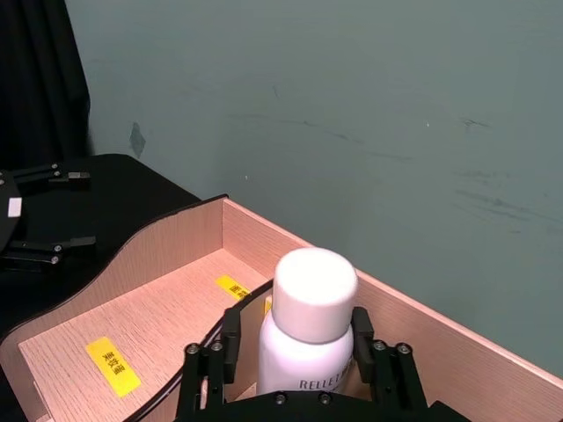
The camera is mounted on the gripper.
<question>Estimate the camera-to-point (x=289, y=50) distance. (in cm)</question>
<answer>38.9 cm</answer>
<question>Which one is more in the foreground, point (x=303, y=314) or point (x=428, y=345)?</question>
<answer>Point (x=303, y=314)</answer>
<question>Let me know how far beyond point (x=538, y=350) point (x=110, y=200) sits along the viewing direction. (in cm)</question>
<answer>27.5 cm</answer>
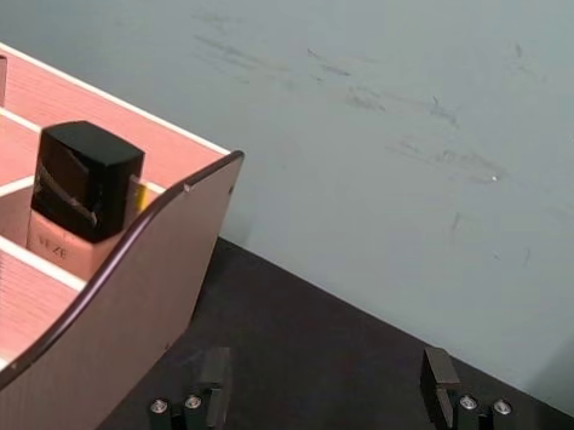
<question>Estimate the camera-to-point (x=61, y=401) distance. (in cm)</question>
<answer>19.7 cm</answer>
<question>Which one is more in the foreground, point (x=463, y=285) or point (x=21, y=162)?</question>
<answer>Point (x=21, y=162)</answer>
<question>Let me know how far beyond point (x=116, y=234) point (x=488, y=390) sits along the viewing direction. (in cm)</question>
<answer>16.7 cm</answer>
